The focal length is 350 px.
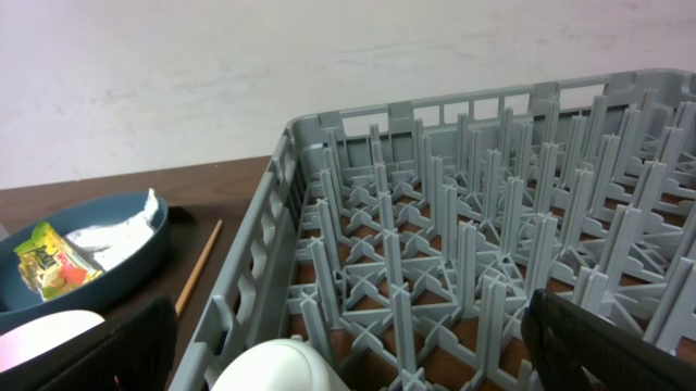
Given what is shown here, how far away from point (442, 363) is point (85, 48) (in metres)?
0.657

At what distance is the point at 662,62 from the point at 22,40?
994mm

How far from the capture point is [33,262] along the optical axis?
388mm

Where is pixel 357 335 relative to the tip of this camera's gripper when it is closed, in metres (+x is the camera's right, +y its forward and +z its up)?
(0.010, 0.178, -0.075)

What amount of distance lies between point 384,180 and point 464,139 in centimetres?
12.6

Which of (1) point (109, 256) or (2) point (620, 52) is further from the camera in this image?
(2) point (620, 52)

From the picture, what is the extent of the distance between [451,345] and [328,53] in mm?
448

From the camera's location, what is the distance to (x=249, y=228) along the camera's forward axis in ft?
0.873

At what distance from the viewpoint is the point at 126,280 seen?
33.4 cm

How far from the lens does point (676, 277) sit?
200mm

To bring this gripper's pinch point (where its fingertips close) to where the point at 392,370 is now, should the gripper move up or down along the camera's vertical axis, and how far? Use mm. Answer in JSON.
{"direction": "down", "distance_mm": 90}

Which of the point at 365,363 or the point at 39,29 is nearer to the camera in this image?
the point at 365,363

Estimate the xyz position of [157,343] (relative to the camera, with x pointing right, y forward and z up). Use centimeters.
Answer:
(-4.6, 8.6, -3.7)

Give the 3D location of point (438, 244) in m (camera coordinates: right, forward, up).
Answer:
(0.095, 0.358, -0.052)

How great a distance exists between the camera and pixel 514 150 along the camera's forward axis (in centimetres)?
46.0

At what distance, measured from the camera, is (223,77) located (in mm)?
563

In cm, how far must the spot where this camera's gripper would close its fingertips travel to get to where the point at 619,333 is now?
6.0

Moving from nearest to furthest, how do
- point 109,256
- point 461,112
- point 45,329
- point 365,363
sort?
point 365,363, point 45,329, point 109,256, point 461,112

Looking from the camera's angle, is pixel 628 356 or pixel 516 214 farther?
pixel 516 214

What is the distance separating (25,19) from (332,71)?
0.464 m

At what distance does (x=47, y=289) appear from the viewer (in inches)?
14.31

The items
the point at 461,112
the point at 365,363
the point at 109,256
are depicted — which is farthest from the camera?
the point at 461,112

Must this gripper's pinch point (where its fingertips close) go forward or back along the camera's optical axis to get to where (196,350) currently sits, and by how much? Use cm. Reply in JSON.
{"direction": "forward", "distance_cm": 8.1}

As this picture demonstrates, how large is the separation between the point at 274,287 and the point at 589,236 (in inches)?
11.65

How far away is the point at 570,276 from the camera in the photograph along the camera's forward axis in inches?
11.26

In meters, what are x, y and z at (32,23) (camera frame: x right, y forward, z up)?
(-0.471, 0.529, 0.257)

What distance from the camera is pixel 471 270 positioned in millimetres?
264
